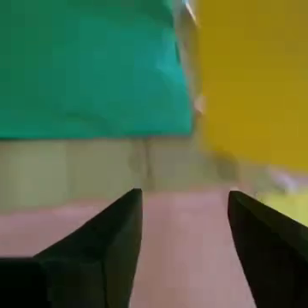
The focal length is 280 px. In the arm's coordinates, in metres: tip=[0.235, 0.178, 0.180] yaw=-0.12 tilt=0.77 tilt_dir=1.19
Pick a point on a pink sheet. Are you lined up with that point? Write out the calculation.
Pink sheet: at (179, 248)
Going straight down, the gripper lands at: (126, 240)
Error right in the picture ≈ 0.058 m
Error up in the picture ≈ -0.007 m
Picture right, in the arm's axes = (cos(yaw), sin(yaw)) = (cos(-0.12), sin(-0.12)) = (0.993, -0.120)
Picture up, in the arm's axes = (-sin(yaw), cos(yaw)) = (0.120, 0.993)
Move = error right × picture right + error up × picture up = 0.058 × (0.993, -0.120) + (-0.007) × (0.120, 0.993) = (0.057, -0.014) m
Goal = tip + move = (0.235, 0.178) + (0.057, -0.014) = (0.292, 0.164) m
Length of the move = √(0.057² + (-0.014)²) = 0.059 m
Lined up (within 0.02 m)? 0.059 ≥ 0.02, so no
